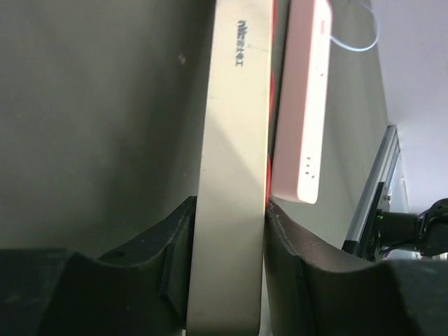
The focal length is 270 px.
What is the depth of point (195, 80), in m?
0.173
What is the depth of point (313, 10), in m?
0.244
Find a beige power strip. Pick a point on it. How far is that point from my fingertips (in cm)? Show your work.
Where the fingertips would meet: pixel (229, 203), depth ≈ 14.9 cm
Beige power strip: pixel (225, 295), depth ≈ 10.7 cm
Forward = object depth − fingertip depth = 10.7 − 14.9 = -4.2 cm
Right of the fingertips ≈ -0.2 cm
Down from the fingertips ≈ 3.1 cm
Straight-line distance = √(forward² + right² + down²) = √((-4.2)² + (-0.2)² + 3.1²) = 5.2 cm
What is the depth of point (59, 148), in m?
0.114
